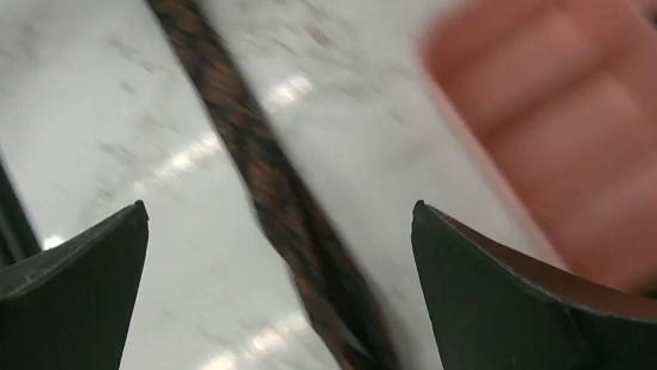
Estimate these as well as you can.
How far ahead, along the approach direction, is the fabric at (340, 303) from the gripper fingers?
The fabric at (340, 303) is 5.3 centimeters ahead.

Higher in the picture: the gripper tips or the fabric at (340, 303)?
In the picture, the gripper tips appear higher than the fabric at (340, 303).

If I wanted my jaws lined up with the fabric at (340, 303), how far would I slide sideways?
Roughly 4.3 centimeters right for the fabric at (340, 303).

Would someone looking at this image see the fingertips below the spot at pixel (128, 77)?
Yes.

